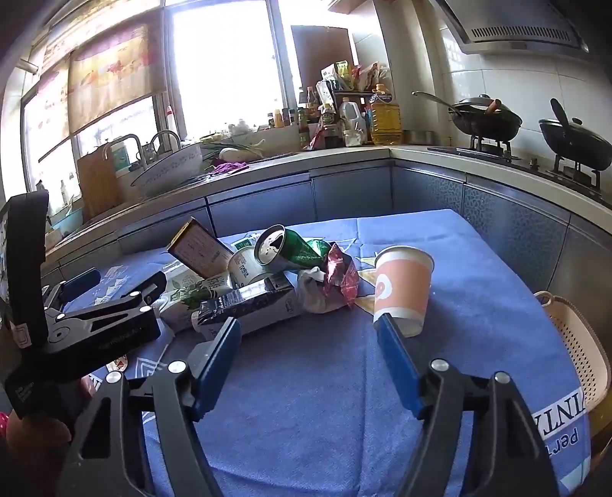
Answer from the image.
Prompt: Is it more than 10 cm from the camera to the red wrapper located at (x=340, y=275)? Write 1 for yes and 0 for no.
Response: 1

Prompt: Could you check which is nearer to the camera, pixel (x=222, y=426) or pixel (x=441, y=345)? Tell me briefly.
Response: Pixel (x=222, y=426) is nearer the lens.

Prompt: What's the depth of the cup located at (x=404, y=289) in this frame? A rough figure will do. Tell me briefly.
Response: Maybe 22 cm.

